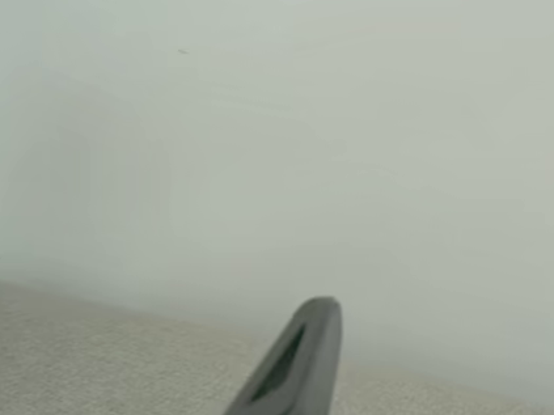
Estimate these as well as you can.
Give me the depth of the plain pale wall located at (541,12). Give it in centimetres. Number only.
=> 41.9
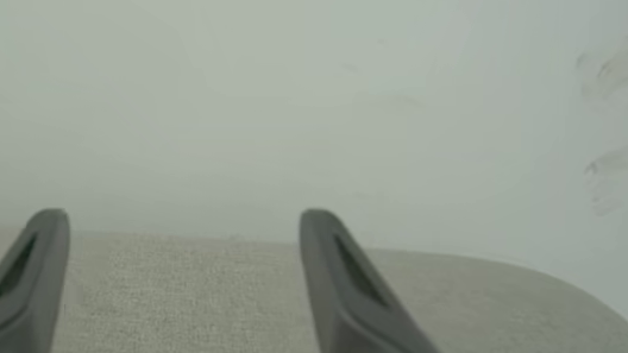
Give me the depth of point (318,157). Give it in centimetres. Number only.
=> 58.1
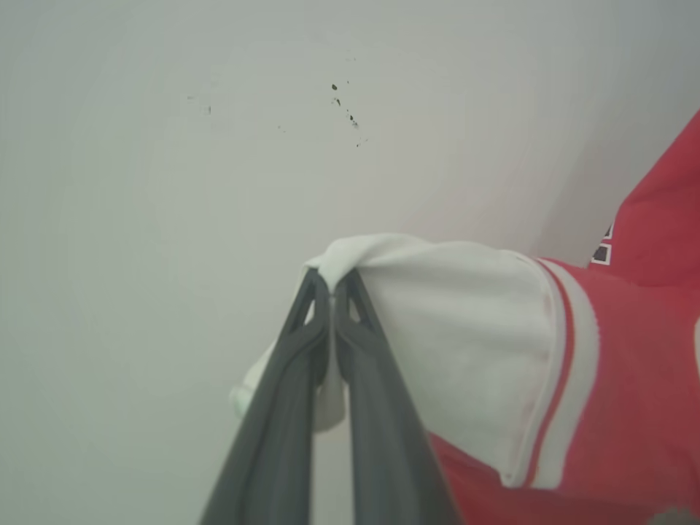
Give me the depth of point (0,116). Give it in centimetres. Number only.
=> 25.3
